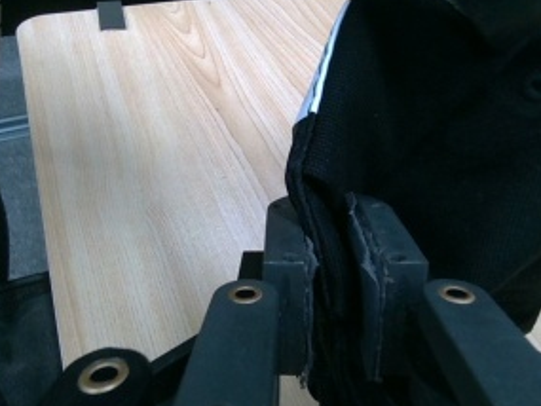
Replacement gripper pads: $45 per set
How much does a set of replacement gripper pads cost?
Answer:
A set of replacement gripper pads costs $45.
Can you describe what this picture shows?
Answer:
A dark gripper is pinching a piece of black fabric above a light wood-grain tabletop.
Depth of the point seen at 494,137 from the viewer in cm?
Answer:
9.2 cm or so.
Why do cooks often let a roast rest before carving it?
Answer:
Resting helps the meat hold on to its juices when it is cut.
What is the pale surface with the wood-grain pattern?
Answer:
A tabletop
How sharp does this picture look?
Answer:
Slightly soft and grainy
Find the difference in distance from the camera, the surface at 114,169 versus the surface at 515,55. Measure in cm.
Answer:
The gap is 16.3 cm.
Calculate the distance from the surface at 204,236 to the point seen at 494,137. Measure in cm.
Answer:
I'd say 16.1 cm.
